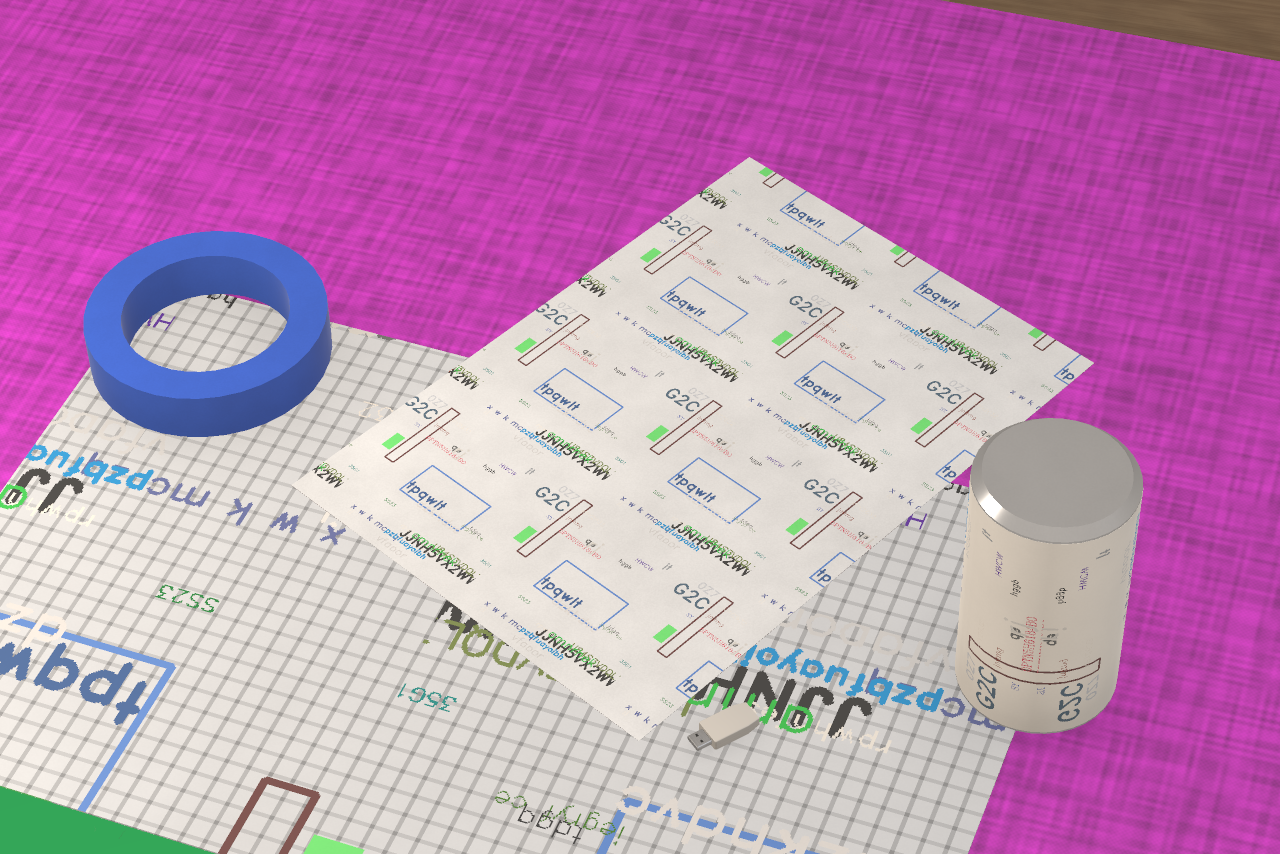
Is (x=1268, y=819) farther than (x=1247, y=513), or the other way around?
(x=1247, y=513)

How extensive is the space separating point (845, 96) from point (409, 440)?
0.310 meters

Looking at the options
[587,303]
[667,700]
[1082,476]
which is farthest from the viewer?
[587,303]

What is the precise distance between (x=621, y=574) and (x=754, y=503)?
0.070 m

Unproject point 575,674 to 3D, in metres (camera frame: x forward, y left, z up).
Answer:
(1.317, 0.027, -0.102)

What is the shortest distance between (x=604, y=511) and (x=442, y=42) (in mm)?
336

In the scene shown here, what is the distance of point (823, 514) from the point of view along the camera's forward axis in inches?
54.25

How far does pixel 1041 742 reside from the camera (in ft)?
4.230

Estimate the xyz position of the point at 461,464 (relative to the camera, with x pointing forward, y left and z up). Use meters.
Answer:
(1.403, 0.078, -0.016)

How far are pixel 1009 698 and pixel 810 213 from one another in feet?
1.065

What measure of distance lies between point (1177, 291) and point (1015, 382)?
0.099 meters

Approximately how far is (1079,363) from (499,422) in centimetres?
26.2

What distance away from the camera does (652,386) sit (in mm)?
1435

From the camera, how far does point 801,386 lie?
143.3cm

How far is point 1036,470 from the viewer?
4.022ft

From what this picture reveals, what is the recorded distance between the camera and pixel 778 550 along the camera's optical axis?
136.4cm

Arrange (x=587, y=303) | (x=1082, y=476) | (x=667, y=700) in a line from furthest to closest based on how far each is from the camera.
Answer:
(x=587, y=303), (x=667, y=700), (x=1082, y=476)

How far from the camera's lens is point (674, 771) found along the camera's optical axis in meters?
1.281

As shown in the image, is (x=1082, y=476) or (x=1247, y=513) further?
(x=1247, y=513)

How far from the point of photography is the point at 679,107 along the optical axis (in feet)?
5.159

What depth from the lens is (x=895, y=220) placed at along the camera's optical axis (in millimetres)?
1511

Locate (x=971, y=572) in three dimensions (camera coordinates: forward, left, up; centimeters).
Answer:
(125.0, -13.0, -5.7)
